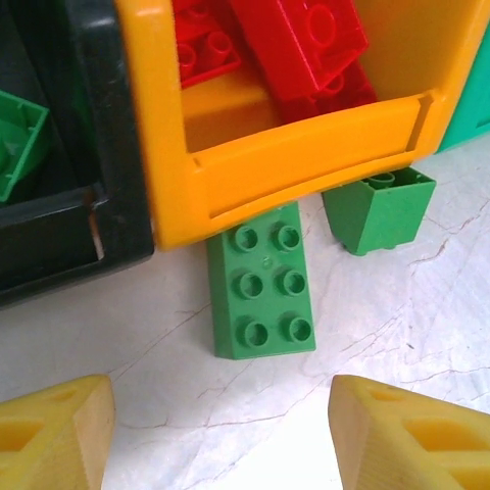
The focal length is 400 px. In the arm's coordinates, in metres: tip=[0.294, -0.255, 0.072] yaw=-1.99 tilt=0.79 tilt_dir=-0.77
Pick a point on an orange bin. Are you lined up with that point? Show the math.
Orange bin: pixel (223, 160)
Spot straight below the gripper: (171, 384)
Offset right in the image ≈ 0.002 m
Offset up in the image ≈ 0.062 m
Image right, in the arm's axes = (cos(yaw), sin(yaw)) = (cos(-1.99), sin(-1.99)) = (-0.407, -0.913)
Image up, in the arm's axes = (-sin(yaw), cos(yaw)) = (0.913, -0.407)
Move = offset right × image right + offset up × image up = 0.002 × (-0.407, -0.913) + 0.062 × (0.913, -0.407) = (0.056, -0.027) m
Goal = tip + move = (0.294, -0.255) + (0.056, -0.027) = (0.350, -0.282) m
Distance to move = √(0.056² + (-0.027)²) = 0.062 m
Lined up (within 0.02 m)? 0.062 ≥ 0.02, so no
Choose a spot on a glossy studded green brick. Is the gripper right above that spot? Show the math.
Glossy studded green brick: pixel (257, 265)
Spot straight below the gripper: (171, 384)
Offset right in the image ≈ 0.025 m
Offset up in the image ≈ 0.040 m
Image right, in the arm's axes = (cos(yaw), sin(yaw)) = (cos(-1.99), sin(-1.99)) = (-0.407, -0.913)
Image up, in the arm's axes = (-sin(yaw), cos(yaw)) = (0.913, -0.407)
Move = offset right × image right + offset up × image up = 0.025 × (-0.407, -0.913) + 0.040 × (0.913, -0.407) = (0.026, -0.039) m
Goal = tip + move = (0.294, -0.255) + (0.026, -0.039) = (0.320, -0.294) m
Distance to move = √(0.026² + (-0.039)²) = 0.047 m
Lined up (within 0.02 m)? 0.047 ≥ 0.02, so no
